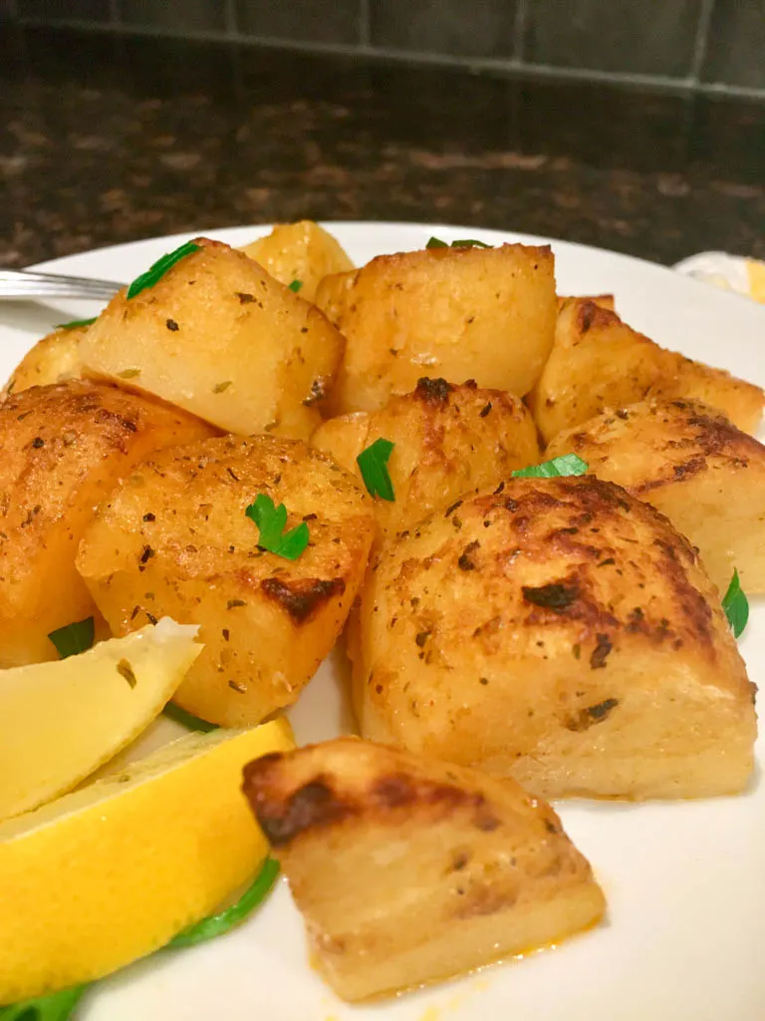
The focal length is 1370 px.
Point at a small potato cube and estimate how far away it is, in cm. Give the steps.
Location: (415, 862)
Edge pixels: (253, 811), (599, 918)
Size in the image = √((599 − 253)² + (918 − 811)²) = 362 px
Physical size ≈ 4.0 cm
Depth = focal length × physical size ÷ size in the image = 1370 × 4.0 ÷ 362 = 15.1 cm
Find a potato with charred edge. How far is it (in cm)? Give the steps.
Location: (555, 647)
Edge pixels: (366, 589), (754, 709)
Size in the image = √((754 − 366)² + (709 − 589)²) = 406 px
Physical size ≈ 5.0 cm
Depth = focal length × physical size ÷ size in the image = 1370 × 5.0 ÷ 406 = 16.9 cm
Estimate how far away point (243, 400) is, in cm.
20.9
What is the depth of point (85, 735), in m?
0.17
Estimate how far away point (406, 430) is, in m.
0.20
